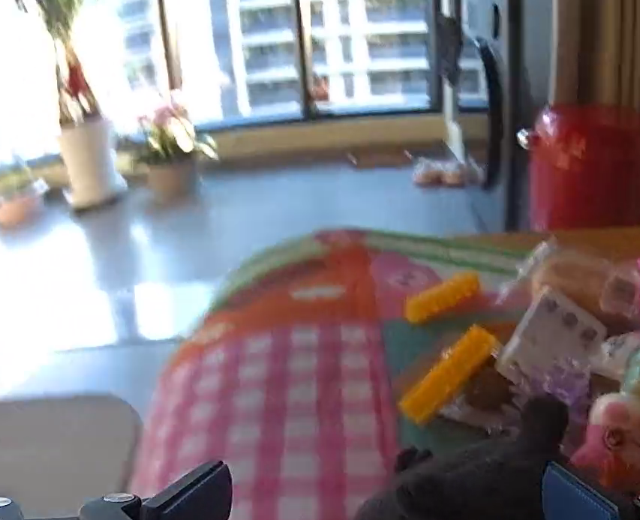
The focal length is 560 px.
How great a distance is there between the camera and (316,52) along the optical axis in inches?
111.62

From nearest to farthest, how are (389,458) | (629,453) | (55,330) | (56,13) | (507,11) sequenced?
(629,453) → (389,458) → (507,11) → (55,330) → (56,13)

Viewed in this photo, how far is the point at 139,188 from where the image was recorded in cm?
279.1

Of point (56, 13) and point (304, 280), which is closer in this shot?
point (304, 280)

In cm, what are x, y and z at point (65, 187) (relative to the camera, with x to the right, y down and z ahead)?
(-141.9, -42.9, 290.0)

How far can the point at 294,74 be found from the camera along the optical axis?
2.88 metres

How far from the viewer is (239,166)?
2.90 metres

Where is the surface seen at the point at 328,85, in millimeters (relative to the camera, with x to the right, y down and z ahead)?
(27, -935, 2912)

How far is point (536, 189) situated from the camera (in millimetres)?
1013

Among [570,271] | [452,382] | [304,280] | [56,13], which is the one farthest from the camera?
[56,13]

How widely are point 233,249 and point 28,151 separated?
182.6cm

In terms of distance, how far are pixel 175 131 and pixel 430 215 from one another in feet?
4.33

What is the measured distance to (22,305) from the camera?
181.5 centimetres

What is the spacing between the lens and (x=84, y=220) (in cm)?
252.4

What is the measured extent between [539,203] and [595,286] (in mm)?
739

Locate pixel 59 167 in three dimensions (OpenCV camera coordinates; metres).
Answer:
(-1.459, -0.544, 2.889)

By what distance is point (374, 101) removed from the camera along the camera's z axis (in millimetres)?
2944

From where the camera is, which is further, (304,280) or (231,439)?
(304,280)

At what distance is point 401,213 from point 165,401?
181.6 cm

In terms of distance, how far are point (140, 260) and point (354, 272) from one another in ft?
5.65

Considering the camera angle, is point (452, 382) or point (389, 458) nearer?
point (389, 458)

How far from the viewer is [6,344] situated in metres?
1.58

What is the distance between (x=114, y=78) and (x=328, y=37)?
1.14 m
